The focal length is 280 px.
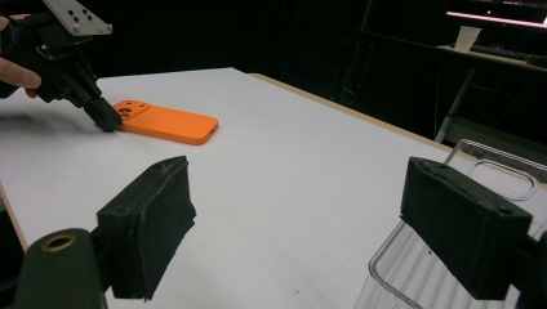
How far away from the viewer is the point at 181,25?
1.176 m

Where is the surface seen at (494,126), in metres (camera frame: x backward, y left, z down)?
(-1.553, -1.239, -0.151)

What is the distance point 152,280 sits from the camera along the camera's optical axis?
7.0 centimetres

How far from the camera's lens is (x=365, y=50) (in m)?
2.031

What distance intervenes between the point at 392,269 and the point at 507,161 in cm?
17.5

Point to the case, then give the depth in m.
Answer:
(169, 121), 0.383 m

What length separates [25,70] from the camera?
28.8 cm

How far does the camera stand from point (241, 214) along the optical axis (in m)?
0.264

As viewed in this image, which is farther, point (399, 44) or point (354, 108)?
point (354, 108)

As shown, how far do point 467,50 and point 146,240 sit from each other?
4.723 ft

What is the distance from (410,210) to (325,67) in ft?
5.494

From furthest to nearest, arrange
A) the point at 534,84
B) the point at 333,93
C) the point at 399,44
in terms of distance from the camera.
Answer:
the point at 333,93, the point at 534,84, the point at 399,44

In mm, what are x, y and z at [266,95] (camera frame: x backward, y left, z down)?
(-577, 13, -119)

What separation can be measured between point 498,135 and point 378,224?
1.593 metres

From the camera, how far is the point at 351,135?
1.513 feet

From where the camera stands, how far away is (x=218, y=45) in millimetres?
1386

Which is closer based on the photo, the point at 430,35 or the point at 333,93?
the point at 430,35

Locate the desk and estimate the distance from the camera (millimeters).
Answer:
(271,168), 341 millimeters

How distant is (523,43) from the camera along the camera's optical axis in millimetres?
1453
